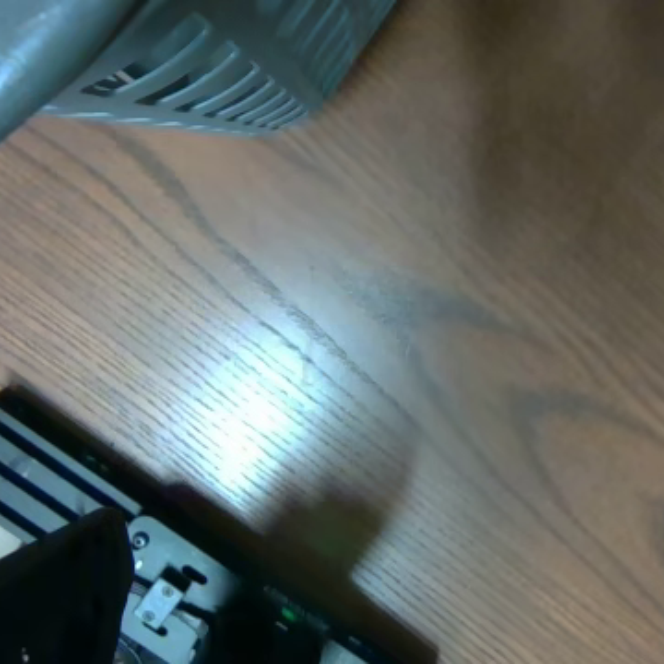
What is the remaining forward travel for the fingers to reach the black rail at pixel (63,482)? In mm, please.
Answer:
Around 193 millimeters
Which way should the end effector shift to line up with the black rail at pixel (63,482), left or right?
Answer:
Left
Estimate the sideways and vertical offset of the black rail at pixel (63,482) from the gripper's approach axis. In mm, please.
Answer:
199 millimeters to the left / 151 millimeters down
